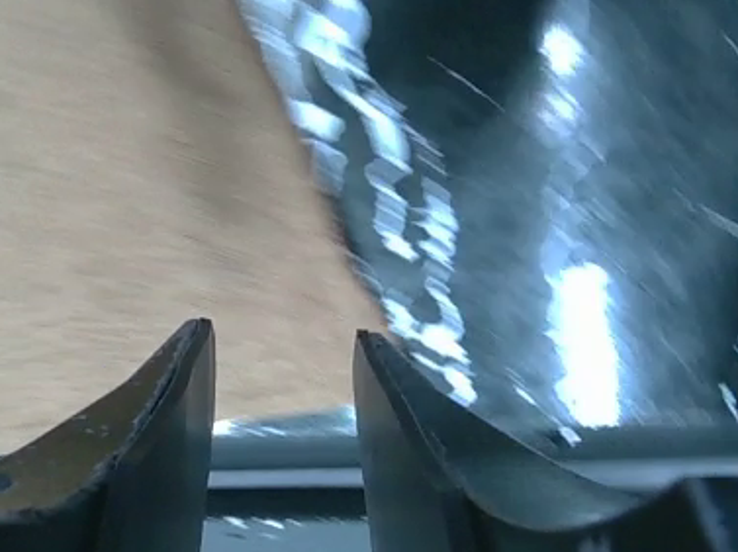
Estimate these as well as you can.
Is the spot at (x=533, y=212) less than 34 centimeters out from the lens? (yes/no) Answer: Yes.
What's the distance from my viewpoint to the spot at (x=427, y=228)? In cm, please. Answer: That's 18.2 centimeters.
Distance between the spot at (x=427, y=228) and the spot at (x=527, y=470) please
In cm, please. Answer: Looks like 10.4 centimeters.
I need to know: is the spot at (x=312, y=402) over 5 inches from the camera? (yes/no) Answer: Yes.
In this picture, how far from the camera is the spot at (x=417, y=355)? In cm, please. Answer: Roughly 20.8 centimeters.
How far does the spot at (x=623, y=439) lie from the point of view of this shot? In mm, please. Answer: The depth is 219 millimeters.
